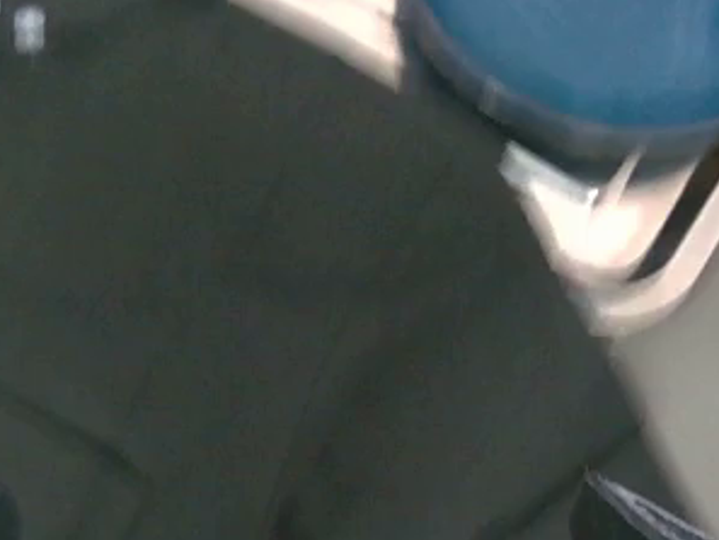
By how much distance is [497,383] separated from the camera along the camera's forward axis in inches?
14.62

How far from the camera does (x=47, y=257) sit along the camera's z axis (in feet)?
1.270

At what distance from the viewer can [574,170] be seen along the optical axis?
0.399 m

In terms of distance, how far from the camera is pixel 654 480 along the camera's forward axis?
1.210 feet

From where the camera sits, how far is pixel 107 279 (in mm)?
385

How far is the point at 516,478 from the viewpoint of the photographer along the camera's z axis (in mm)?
365

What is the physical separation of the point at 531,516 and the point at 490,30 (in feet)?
0.637

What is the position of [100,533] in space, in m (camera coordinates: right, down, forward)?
(-0.102, 0.104, 0.361)

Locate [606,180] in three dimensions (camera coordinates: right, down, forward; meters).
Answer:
(0.101, -0.036, 0.398)

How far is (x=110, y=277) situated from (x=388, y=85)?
0.459 feet

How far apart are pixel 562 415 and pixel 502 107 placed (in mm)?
122

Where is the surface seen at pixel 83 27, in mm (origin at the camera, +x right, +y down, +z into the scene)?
(-117, -101, 407)

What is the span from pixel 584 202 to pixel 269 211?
0.422ft

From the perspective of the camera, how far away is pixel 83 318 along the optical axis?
0.381 meters

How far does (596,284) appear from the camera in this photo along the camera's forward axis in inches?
15.30

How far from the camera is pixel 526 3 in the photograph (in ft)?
1.309

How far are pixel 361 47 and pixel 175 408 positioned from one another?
170 mm

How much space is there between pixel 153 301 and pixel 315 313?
0.066m
